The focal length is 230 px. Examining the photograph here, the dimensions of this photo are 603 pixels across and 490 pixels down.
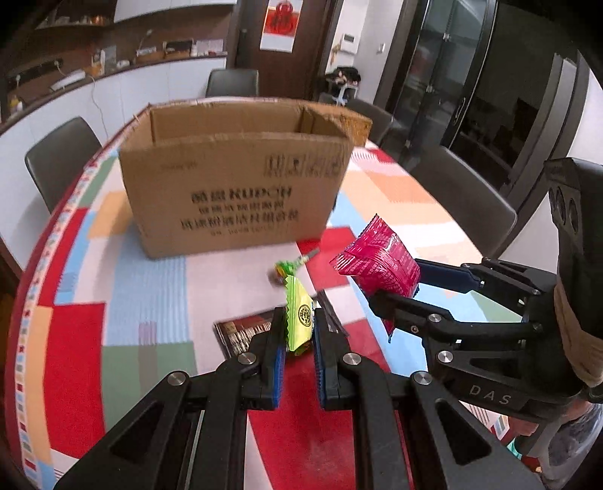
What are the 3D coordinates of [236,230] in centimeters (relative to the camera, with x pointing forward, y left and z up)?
(25.6, 7.1, 3.0)

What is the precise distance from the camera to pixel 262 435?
0.154m

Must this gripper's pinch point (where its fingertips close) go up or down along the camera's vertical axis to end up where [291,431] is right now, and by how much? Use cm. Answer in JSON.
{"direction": "down", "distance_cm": 11.7}

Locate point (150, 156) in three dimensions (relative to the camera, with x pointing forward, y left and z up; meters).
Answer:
(0.152, 0.124, 0.084)

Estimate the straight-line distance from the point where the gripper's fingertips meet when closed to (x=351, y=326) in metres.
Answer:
0.132

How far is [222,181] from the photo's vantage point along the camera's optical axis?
19.9 centimetres

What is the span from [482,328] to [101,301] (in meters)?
0.338

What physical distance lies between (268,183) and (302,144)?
5.2 centimetres

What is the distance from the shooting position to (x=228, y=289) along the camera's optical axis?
0.245 metres

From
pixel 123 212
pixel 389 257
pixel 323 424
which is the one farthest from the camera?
pixel 123 212

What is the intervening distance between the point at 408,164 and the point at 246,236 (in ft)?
5.787

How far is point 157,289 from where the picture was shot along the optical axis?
22.5 cm

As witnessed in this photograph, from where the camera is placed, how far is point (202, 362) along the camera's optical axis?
18.7 cm

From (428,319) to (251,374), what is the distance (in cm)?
8.9

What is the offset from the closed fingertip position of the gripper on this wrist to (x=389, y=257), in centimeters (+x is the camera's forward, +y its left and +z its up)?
(0.1, -5.5, 3.4)

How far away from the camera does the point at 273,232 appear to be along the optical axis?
27.9 cm

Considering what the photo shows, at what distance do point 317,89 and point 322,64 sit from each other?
0.292 m

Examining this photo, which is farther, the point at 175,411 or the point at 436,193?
the point at 436,193

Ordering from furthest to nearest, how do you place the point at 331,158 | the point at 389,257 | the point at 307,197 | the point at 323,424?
1. the point at 307,197
2. the point at 331,158
3. the point at 323,424
4. the point at 389,257

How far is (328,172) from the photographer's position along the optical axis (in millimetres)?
230

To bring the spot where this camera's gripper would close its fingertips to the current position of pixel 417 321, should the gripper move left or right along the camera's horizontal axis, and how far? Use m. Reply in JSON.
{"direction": "right", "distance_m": 0.065}

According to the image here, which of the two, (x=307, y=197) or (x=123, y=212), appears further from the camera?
(x=123, y=212)

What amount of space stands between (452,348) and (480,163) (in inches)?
132.65

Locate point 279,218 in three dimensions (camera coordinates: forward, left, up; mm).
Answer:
(262, 22, 44)

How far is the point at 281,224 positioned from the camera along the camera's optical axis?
27.1 centimetres

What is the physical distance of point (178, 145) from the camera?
0.155 meters

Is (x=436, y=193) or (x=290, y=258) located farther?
(x=436, y=193)
